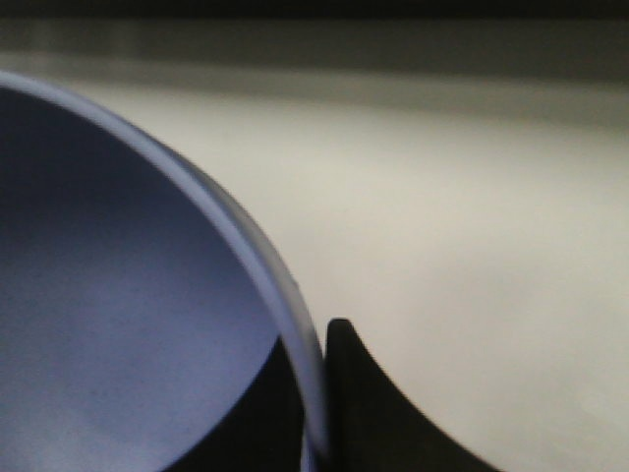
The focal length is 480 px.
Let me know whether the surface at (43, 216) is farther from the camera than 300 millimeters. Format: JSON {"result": false}
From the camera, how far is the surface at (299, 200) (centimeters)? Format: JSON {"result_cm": 36.3}
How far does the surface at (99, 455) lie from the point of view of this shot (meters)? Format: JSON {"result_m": 0.149}
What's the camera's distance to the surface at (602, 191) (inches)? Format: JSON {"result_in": 10.6}
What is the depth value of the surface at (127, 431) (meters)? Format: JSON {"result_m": 0.150}
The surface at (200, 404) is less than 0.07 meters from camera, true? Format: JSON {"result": false}
